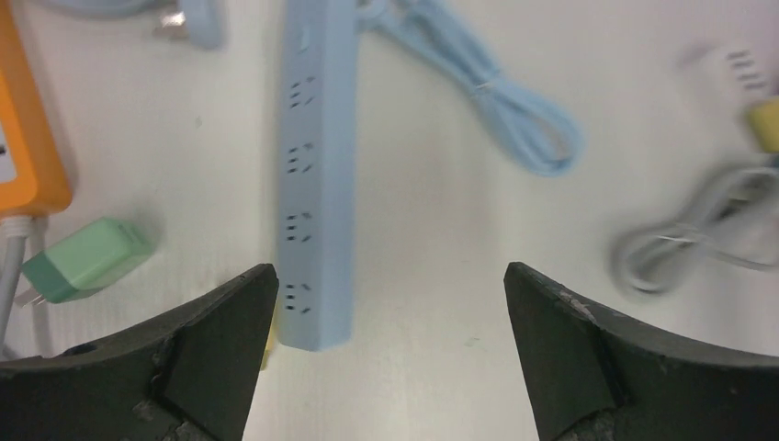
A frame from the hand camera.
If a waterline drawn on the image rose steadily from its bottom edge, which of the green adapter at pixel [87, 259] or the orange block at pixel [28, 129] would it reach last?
the orange block
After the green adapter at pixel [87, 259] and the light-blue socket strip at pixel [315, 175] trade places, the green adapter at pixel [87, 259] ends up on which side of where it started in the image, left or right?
right
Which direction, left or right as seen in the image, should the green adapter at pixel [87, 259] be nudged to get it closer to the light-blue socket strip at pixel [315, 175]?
right
